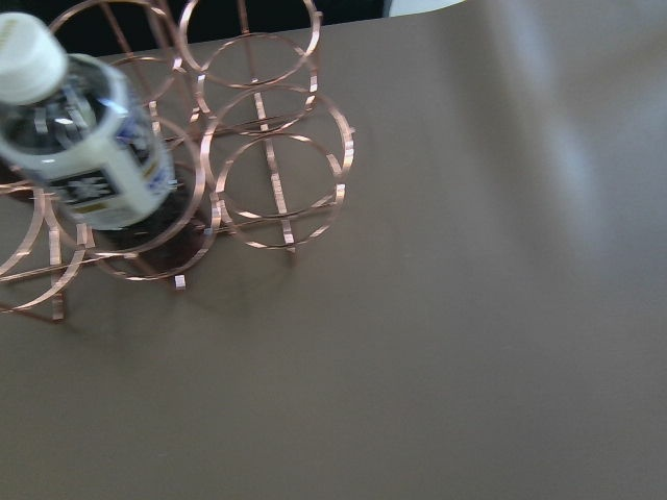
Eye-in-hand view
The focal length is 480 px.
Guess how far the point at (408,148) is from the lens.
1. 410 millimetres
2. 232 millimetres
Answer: 1
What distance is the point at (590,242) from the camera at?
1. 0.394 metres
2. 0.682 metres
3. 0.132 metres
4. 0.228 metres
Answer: 1
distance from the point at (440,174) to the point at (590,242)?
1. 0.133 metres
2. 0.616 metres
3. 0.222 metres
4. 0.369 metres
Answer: 1
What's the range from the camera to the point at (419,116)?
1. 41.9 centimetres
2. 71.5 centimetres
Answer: 1
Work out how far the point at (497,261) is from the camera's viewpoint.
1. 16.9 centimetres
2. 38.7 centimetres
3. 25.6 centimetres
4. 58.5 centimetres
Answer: 2
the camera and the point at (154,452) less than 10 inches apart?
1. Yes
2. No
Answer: 2
